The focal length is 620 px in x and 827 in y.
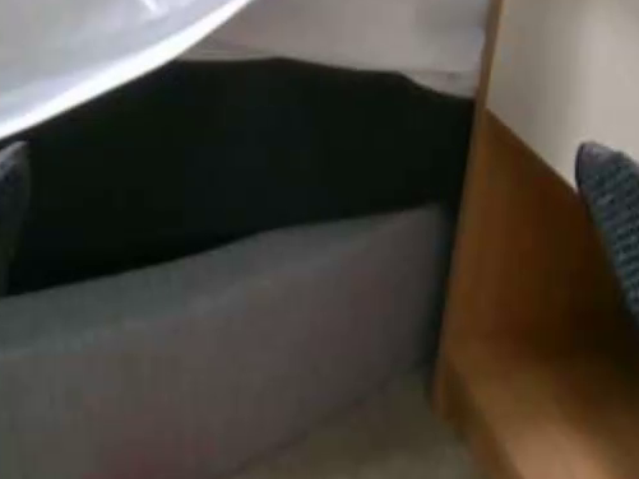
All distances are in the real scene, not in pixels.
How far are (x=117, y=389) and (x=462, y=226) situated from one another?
34.4 cm

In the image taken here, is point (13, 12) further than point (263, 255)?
No

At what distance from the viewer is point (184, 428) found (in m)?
0.594

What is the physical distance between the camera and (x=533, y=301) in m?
0.684

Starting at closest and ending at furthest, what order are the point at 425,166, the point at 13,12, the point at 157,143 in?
the point at 13,12
the point at 157,143
the point at 425,166

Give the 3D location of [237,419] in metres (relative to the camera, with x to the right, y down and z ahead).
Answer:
(-0.082, 0.133, 0.628)

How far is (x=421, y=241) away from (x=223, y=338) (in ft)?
0.733

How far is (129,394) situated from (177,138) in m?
0.184

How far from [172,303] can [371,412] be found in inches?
10.10

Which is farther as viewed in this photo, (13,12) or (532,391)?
(532,391)

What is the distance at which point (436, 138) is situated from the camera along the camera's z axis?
0.614m

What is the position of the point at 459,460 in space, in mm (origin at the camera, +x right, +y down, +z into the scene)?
(141, 168, 677)

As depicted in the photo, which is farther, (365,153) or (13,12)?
(365,153)

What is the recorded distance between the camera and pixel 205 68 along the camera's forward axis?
1.577 feet

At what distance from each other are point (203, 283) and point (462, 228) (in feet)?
0.832

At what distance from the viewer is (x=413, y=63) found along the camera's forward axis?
0.530m

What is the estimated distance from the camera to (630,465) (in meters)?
0.606

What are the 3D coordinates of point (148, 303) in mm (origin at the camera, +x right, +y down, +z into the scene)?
(-154, 43, 556)

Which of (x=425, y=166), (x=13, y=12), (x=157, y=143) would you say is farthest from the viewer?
(x=425, y=166)

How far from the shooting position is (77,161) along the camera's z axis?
0.473 metres

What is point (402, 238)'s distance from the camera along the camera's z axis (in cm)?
65.2

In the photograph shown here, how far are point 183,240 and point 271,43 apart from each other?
17.0 cm

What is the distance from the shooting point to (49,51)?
14.34 inches
